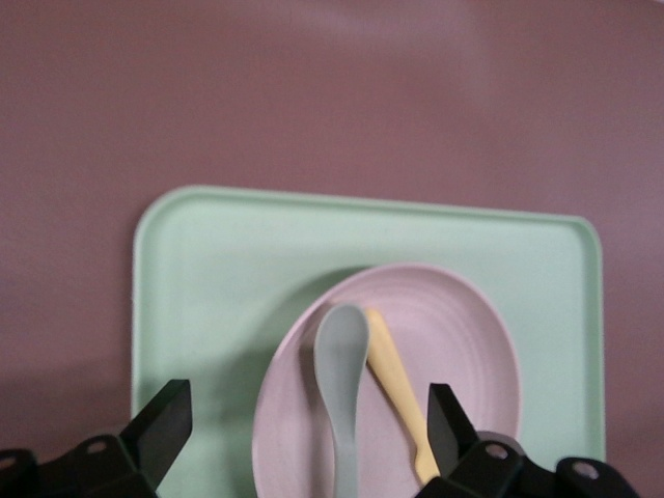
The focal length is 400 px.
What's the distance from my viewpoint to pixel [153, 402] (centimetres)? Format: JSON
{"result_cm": 13.1}

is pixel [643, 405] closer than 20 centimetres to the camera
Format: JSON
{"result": false}

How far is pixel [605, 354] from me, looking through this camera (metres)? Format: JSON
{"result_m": 0.373}

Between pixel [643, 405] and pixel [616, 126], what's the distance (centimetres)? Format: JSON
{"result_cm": 27.8}

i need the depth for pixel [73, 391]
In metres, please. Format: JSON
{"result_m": 0.196}

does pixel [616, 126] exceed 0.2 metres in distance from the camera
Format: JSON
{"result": true}

